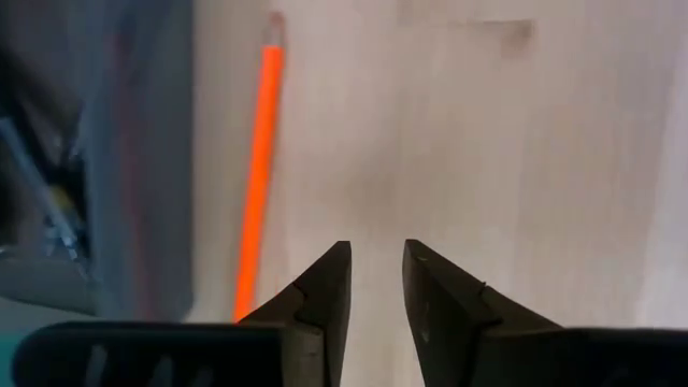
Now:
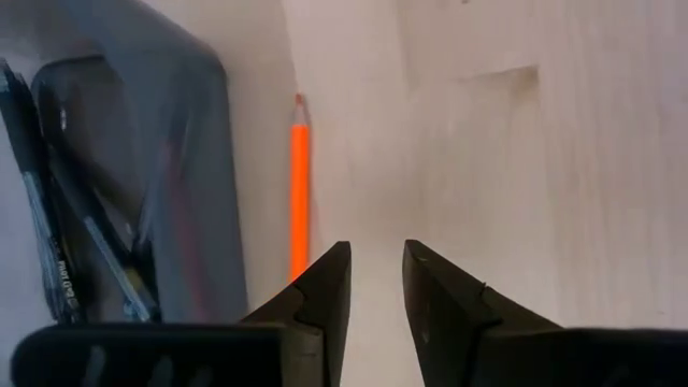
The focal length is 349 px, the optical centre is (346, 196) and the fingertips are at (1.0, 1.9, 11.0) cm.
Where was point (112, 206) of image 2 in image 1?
[37, 112]
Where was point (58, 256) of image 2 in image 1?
out of view
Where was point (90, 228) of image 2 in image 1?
[7, 134]
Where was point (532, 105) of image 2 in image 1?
[522, 68]
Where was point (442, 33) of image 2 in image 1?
out of view
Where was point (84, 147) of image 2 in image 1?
[3, 35]
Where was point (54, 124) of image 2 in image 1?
out of view
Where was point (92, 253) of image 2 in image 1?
[9, 163]
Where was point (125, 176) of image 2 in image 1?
[56, 75]
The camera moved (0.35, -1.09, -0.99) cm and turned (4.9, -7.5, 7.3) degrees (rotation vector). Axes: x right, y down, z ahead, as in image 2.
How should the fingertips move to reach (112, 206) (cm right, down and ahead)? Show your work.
In image 1: (37, 112)
Lens distortion: small
With the camera's turn undone = (37, 112) rotated by (-4.9, 7.5, -7.3) degrees = (108, 182)
Parallax in y = 182 − 206 = -24 px
Pixels from centre = 182 − 196 = -14 px
Depth = (focal length × move down − pixels from centre × move ahead) ÷ parallax = (349 × (-1.09) − (-14) × (-0.99)) ÷ (-24) = (-380.41 − 13.86) ÷ (-24) = -394.27 ÷ (-24) = 16.4 cm
Right of the camera ≈ -11.2 cm
Down from the camera ≈ 0.5 cm
Offset = (right, down, depth) − fingertips = (-11.2, 0.5, 16.4) − (1.0, 1.9, 11.0) = (-12.2, -1.4, 5.4) cm
Would closing now pinch that exact spot? no
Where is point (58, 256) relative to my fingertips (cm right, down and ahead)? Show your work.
In image 1: out of view, so can't triangulate
Estimated depth ≈ 18.8 cm
Right of the camera ≈ -15.8 cm
Down from the camera ≈ 3.3 cm
Offset = (right, down, depth) − fingertips = (-15.8, 3.3, 18.8) − (1.0, 1.9, 11.0) = (-16.8, 1.4, 7.8) cm
Would closing now pinch that exact spot? no
